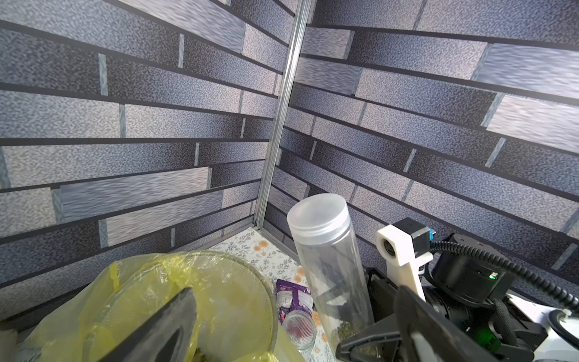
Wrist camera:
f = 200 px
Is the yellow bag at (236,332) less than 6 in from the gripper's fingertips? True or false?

false

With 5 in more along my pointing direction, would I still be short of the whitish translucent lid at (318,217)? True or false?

false

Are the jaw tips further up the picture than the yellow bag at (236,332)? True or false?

true

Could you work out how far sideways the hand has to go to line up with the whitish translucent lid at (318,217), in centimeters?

right 2.1 cm

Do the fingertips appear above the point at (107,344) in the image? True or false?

true

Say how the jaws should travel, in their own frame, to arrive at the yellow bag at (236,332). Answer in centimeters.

left 10.7 cm / down 32.7 cm / forward 15.9 cm

